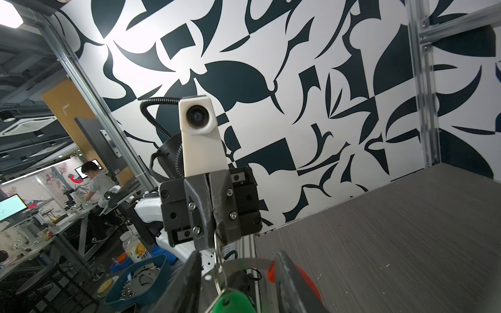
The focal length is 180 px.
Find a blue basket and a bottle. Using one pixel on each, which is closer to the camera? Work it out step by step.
Blue basket: at (143, 299), depth ≈ 63.2 cm
Bottle: at (133, 246), depth ≈ 78.6 cm
Depths: 63.2 < 78.6
Closer: blue basket
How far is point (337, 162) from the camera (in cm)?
68.4
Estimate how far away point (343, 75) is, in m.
0.588
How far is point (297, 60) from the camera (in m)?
0.573
